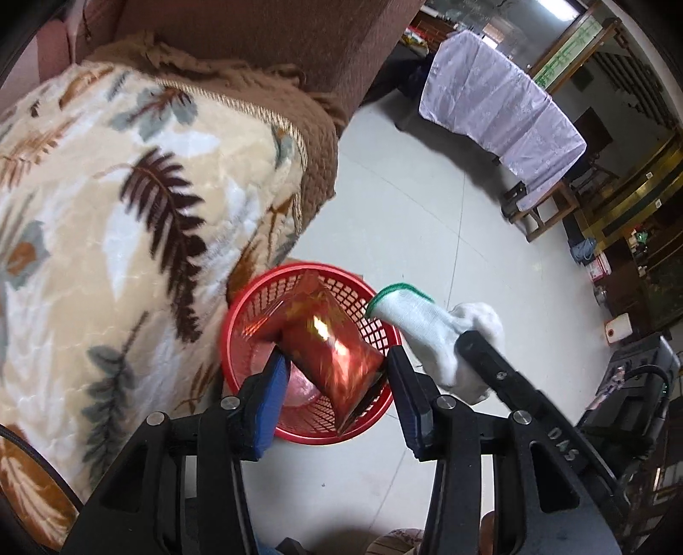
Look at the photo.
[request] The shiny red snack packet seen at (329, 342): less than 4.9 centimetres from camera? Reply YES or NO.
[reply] NO
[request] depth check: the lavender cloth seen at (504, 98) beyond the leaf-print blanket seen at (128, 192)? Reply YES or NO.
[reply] YES
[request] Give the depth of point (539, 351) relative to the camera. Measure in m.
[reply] around 0.987 metres
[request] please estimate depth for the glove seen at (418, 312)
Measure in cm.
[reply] around 16.0 centimetres
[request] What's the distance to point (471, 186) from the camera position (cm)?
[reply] around 135.9 centimetres
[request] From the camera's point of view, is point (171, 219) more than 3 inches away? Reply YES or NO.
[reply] YES
